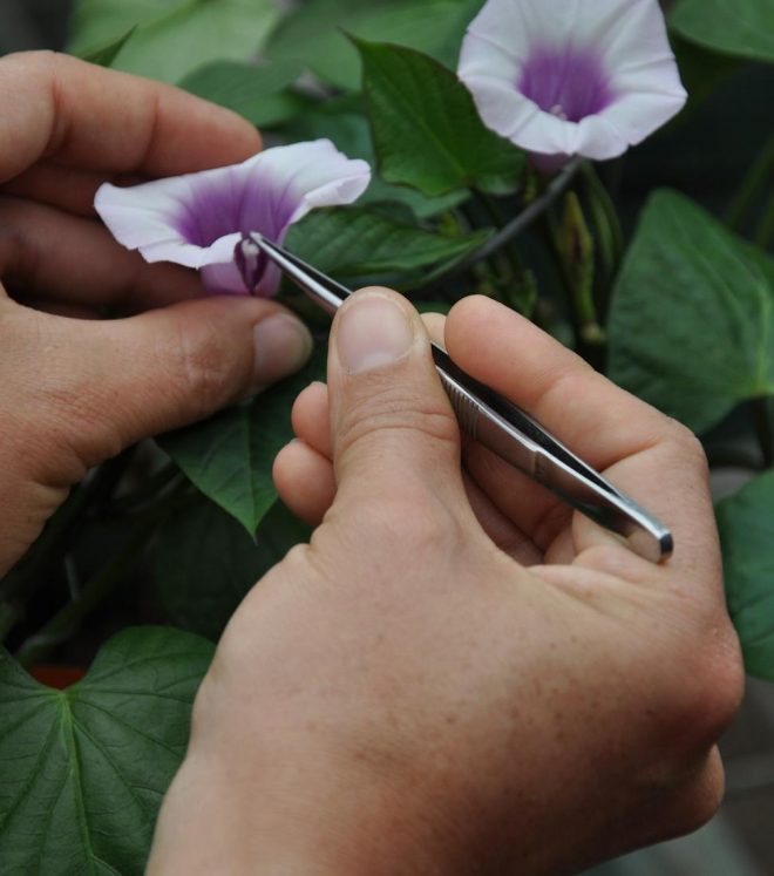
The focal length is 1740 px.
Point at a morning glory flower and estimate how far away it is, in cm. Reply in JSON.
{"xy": [230, 210], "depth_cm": 40.8}
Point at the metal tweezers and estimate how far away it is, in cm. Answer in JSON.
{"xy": [494, 420], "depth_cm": 35.4}
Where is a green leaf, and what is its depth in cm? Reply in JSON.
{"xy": [374, 243], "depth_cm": 41.7}
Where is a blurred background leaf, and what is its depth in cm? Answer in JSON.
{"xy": [693, 316], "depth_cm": 47.0}
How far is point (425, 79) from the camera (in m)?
0.428
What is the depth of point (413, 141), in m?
0.433
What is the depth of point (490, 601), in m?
0.324
